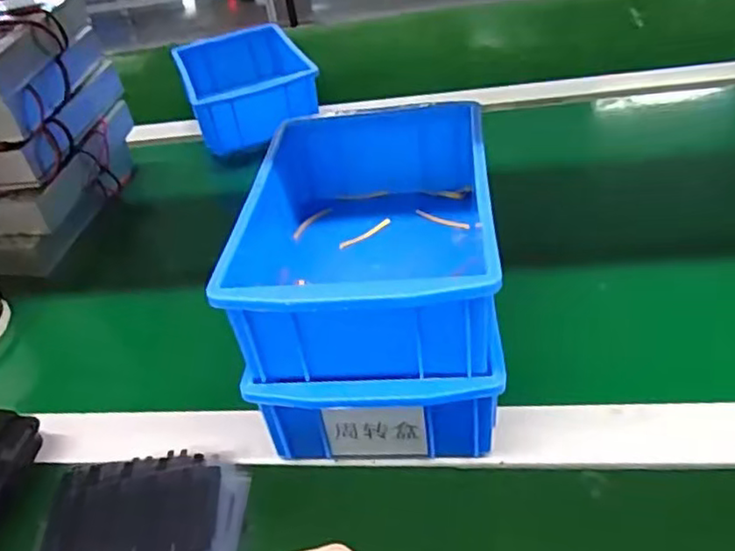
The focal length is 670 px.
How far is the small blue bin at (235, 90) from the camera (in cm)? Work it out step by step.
Edge pixels: (191, 109), (315, 64)
Actual size ≈ 14.9 cm
Size in the image = √((315 − 191)² + (109 − 64)²) = 132 px
Depth = focal length × actual size / size in the image = 670 × 14.9 / 132 = 75.6 cm
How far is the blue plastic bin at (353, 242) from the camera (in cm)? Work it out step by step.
Edge pixels: (210, 278), (503, 278)
Actual size ≈ 17.0 cm
Size in the image = 503 − 210 = 293 px
Depth = focal length × actual size / size in the image = 670 × 17.0 / 293 = 38.9 cm
